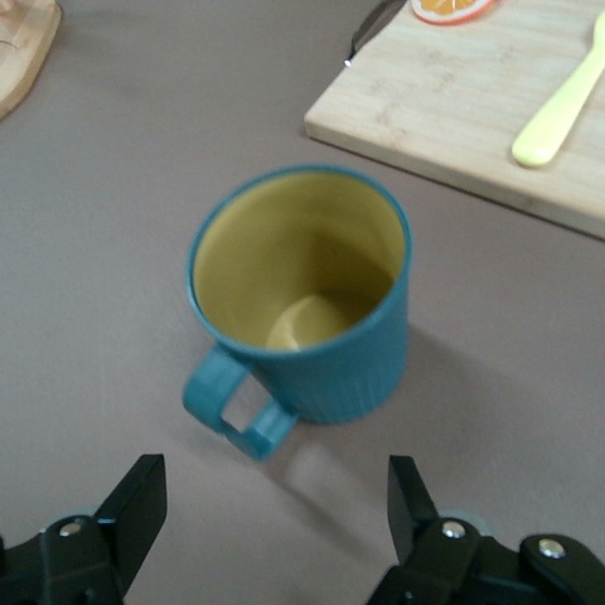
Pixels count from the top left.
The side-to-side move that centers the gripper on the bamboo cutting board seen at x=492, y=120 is 122 mm right.
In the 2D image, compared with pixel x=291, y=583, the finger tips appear higher.
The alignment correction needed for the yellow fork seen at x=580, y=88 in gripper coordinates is 171 mm right and 180 mm up.
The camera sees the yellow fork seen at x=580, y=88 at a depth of 284 mm.
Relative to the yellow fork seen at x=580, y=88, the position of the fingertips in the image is lower.
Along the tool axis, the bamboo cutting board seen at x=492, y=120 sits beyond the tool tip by 143 mm.
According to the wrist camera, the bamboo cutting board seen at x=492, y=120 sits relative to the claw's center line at 163 mm up.
